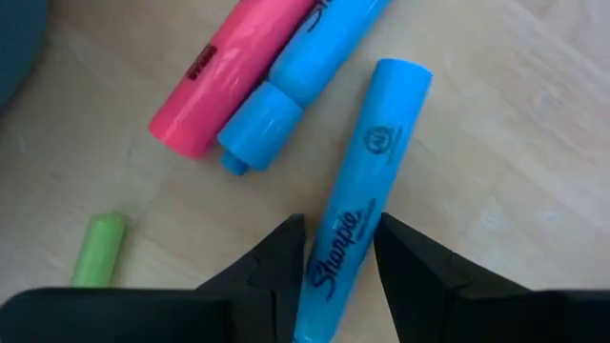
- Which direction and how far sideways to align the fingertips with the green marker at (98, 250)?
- left 3.2 inches
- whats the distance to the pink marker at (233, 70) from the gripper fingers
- 2.4 inches
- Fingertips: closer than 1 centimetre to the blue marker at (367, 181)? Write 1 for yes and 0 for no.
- 0
